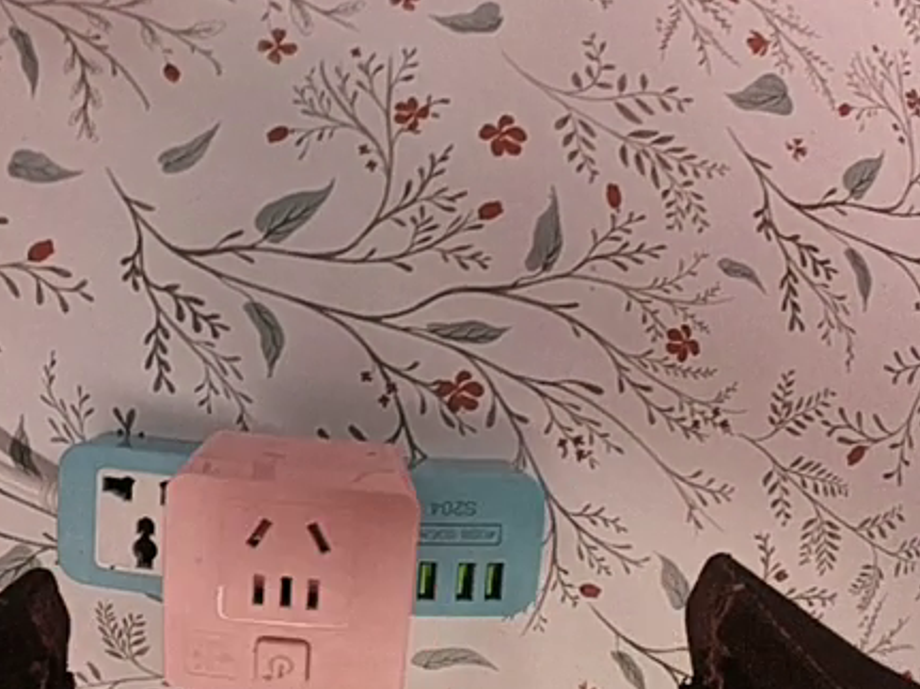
Q: Hauling the pink adapter over to the teal power strip, which side of the pink adapter is the trailing side, left or right?
[A] right [B] left
A: [B]
Q: Which direction, left or right, is a sideways-moving arm going if it passes over the teal power strip before the pink adapter?
[A] right [B] left
A: [B]
